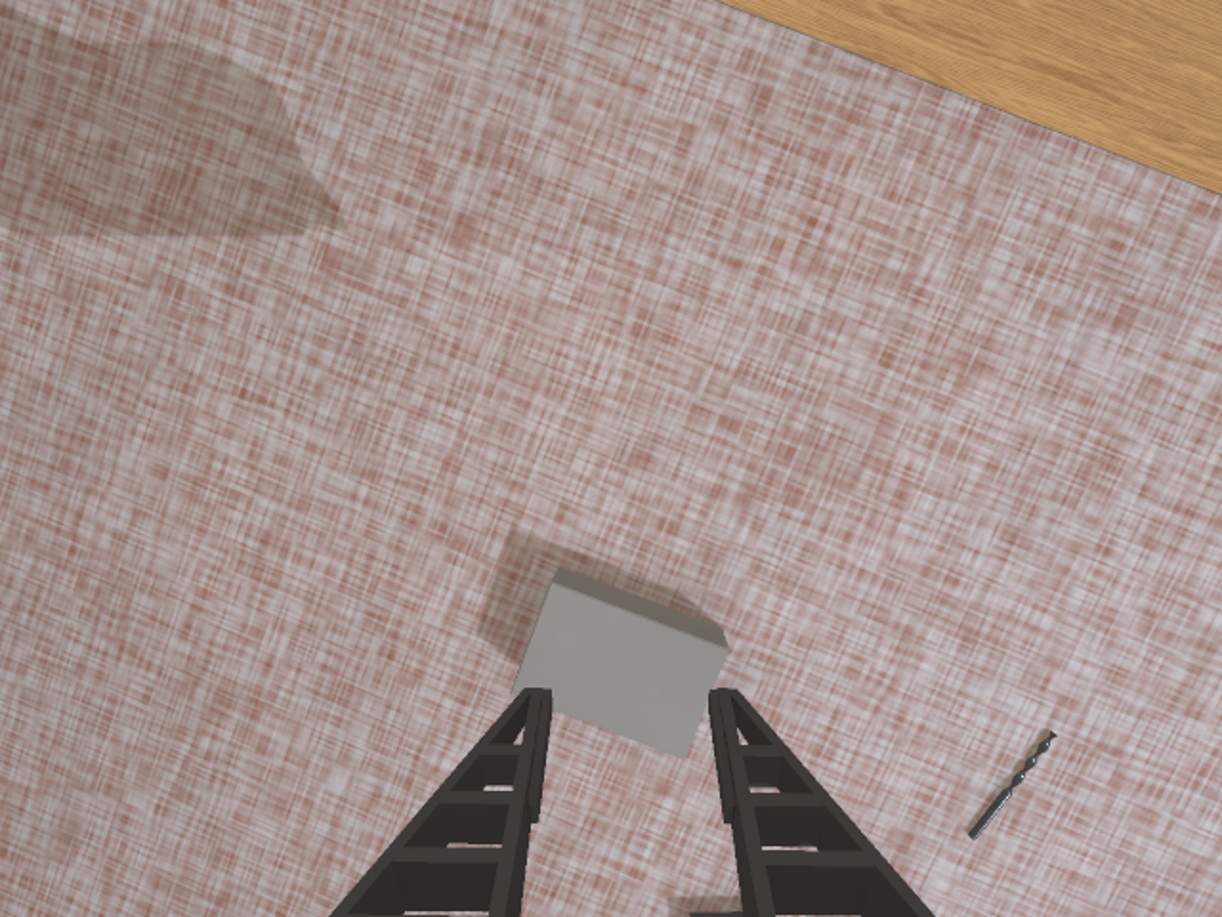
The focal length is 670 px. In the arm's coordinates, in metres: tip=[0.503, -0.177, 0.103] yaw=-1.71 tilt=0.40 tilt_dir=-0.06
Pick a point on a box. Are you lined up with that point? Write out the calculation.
Box: pixel (623, 661)
Spot straight below the gripper: (642, 527)
Error right in the picture ≈ -0.009 m
Error up in the picture ≈ -0.056 m
Picture right, in the arm's axes = (cos(yaw), sin(yaw)) = (cos(-1.71), sin(-1.71)) = (-0.139, -0.990)
Picture up, in the arm's axes = (-sin(yaw), cos(yaw)) = (0.990, -0.139)
Move = error right × picture right + error up × picture up = -0.009 × (-0.139, -0.990) + (-0.056) × (0.990, -0.139) = (-0.054, 0.017) m
New position = tip + move = (0.503, -0.177) + (-0.054, 0.017) = (0.449, -0.160) m
Length of the move = √((-0.054)² + 0.017²) = 0.057 m
Lined up (within 0.02 m)? 0.057 ≥ 0.02, so no
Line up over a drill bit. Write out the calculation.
Drill bit: pixel (1009, 789)
Spot straight below the gripper: (642, 527)
Error right in the picture ≈ 0.178 m
Error up in the picture ≈ -0.129 m
Picture right, in the arm's axes = (cos(yaw), sin(yaw)) = (cos(-1.71), sin(-1.71)) = (-0.139, -0.990)
Picture up, in the arm's axes = (-sin(yaw), cos(yaw)) = (0.990, -0.139)
Move = error right × picture right + error up × picture up = 0.178 × (-0.139, -0.990) + (-0.129) × (0.990, -0.139) = (-0.152, -0.158) m
New position = tip + move = (0.503, -0.177) + (-0.152, -0.158) = (0.351, -0.335) m
Length of the move = √((-0.152)² + (-0.158)²) = 0.219 m
Already lined up (within 0.02 m)? 0.219 ≥ 0.02, so no
